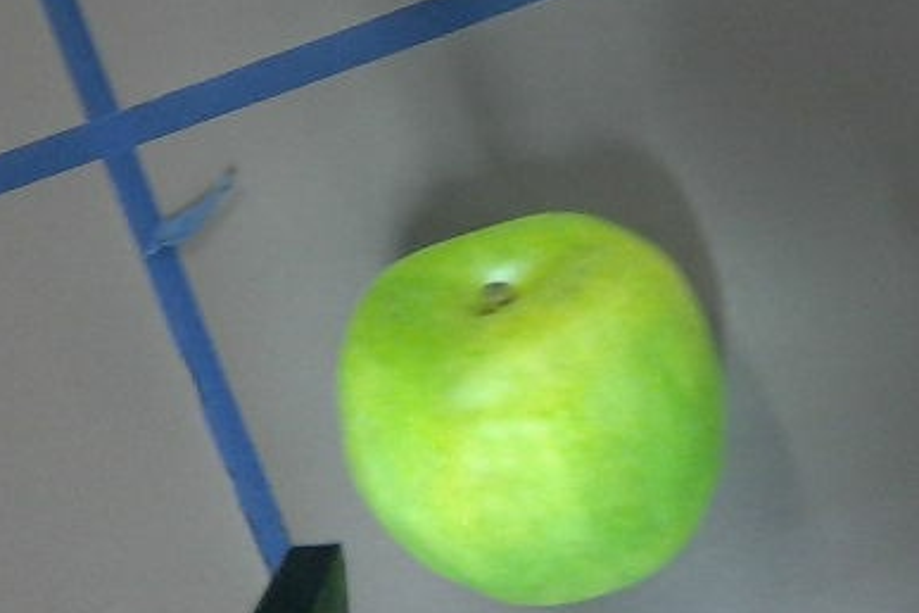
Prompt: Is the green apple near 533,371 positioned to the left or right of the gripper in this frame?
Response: left

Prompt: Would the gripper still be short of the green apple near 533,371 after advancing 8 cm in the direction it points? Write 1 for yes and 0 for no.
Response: 0

